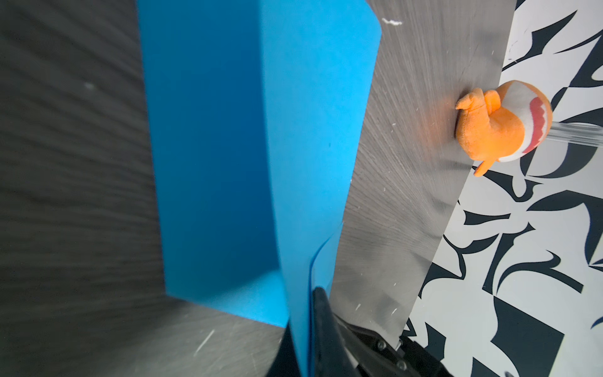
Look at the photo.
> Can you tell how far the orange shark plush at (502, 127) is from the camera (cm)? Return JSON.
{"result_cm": 30.2}
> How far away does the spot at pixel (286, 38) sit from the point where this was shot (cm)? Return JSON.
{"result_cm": 6.4}
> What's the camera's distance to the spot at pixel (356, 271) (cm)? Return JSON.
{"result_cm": 19.5}
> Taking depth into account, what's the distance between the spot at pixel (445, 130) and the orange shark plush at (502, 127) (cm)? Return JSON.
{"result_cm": 10.1}
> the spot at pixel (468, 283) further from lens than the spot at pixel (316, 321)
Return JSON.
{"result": true}
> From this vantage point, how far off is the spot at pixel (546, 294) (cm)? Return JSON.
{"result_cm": 53.6}
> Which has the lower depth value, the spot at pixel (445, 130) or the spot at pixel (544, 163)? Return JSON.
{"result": "spot at pixel (445, 130)"}
